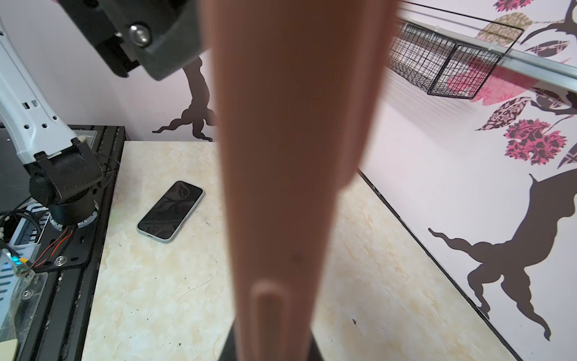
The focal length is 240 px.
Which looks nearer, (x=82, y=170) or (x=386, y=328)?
(x=82, y=170)

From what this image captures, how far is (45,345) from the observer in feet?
0.948

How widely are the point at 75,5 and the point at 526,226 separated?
0.718 m

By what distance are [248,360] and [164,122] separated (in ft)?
2.474

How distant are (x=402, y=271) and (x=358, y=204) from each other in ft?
0.622

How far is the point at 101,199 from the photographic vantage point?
1.473 feet

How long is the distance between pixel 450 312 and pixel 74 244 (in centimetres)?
71.9

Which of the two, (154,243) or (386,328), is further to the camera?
(386,328)

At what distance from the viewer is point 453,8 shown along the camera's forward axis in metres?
0.570

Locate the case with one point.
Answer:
(298, 146)

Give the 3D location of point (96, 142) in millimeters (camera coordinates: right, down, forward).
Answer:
(-497, -93, 558)

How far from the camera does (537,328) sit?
51.3 cm

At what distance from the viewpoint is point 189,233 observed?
1.527 ft

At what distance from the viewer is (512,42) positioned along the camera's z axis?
489 mm

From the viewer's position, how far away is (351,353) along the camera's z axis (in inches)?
16.08

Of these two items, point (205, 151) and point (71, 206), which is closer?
point (71, 206)

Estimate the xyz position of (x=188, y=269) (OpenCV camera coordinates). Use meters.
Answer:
(-0.180, 0.147, 0.415)

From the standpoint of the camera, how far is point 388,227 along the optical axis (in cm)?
66.4
